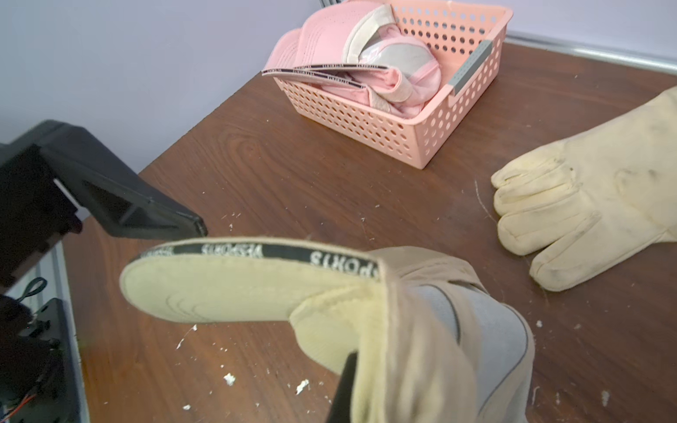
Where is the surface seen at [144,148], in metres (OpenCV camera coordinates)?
(-0.394, -0.122, 0.628)

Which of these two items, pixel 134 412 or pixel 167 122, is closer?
pixel 134 412

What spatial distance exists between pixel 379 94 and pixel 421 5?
0.173m

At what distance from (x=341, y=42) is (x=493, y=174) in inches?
11.48

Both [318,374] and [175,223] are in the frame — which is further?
[318,374]

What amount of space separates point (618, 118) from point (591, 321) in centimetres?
22.2

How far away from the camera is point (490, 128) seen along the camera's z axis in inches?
14.40

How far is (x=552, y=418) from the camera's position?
21.0 cm

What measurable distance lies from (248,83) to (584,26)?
0.614 metres

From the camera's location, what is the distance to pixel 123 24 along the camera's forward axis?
20.51 inches

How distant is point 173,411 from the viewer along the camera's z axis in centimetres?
32.5

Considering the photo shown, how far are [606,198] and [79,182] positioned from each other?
1.329 feet

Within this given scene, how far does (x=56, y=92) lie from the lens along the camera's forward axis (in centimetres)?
51.5

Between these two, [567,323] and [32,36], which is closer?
[567,323]

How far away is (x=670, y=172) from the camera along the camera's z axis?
251 millimetres

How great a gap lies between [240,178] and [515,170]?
0.398 metres

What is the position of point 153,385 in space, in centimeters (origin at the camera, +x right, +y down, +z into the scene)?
(-20.3, 17.9, 34.9)

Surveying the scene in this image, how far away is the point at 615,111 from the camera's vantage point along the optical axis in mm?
316

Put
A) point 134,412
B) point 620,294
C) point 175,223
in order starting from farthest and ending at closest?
point 134,412 → point 620,294 → point 175,223

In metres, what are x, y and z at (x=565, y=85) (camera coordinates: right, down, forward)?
(0.300, -0.156, 0.359)

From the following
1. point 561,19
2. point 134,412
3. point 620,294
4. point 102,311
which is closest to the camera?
point 620,294

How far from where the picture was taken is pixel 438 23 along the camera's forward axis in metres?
0.418

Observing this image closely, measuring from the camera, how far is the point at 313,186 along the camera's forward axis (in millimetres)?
422
